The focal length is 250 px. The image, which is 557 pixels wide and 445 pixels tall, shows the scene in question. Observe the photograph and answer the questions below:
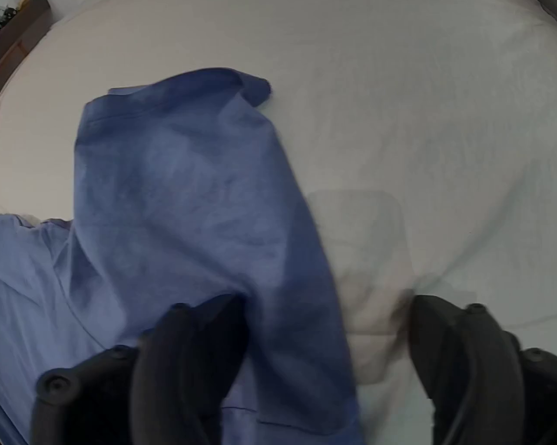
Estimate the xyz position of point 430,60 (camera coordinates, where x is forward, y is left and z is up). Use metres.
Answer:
(0.146, -0.123, 0.136)

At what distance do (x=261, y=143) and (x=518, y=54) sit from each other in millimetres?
318

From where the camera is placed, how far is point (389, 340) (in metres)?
0.097

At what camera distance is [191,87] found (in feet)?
0.520

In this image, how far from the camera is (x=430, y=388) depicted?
2.64 inches

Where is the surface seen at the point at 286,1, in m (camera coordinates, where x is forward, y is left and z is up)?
(0.207, 0.006, 0.252)

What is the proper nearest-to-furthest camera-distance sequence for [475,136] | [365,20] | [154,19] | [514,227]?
[514,227]
[475,136]
[365,20]
[154,19]

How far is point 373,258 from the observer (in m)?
0.110

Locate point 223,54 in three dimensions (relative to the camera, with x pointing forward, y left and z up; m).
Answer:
(0.179, 0.055, 0.141)

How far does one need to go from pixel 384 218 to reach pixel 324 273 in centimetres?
4.0

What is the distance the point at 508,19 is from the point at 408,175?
0.409 metres

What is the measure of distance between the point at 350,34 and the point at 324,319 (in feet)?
0.732

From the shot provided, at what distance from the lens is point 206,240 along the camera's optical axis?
0.131 m

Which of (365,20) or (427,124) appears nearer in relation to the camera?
(427,124)

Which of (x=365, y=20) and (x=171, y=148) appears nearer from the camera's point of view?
(x=171, y=148)

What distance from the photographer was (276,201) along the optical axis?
12.8 centimetres

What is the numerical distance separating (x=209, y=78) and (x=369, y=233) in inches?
5.99

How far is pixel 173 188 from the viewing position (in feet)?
0.471

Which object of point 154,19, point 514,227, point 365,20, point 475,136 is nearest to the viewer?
point 514,227

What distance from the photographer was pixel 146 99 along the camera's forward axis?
0.165m

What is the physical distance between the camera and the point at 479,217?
0.105m

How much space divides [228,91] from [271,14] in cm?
12.9

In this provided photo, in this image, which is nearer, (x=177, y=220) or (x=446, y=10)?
(x=177, y=220)
